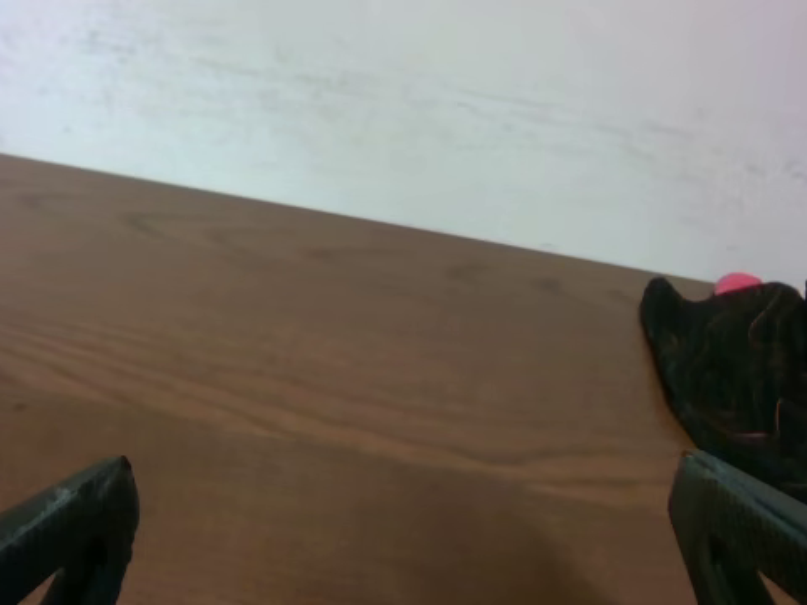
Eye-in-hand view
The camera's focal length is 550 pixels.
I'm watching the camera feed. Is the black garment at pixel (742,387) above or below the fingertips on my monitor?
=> above
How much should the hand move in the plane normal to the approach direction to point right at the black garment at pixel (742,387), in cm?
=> right: 25.4 centimeters, down: 15.5 centimeters
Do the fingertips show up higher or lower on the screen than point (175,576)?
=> higher
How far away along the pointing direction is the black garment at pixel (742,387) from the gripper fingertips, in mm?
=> 270 millimeters
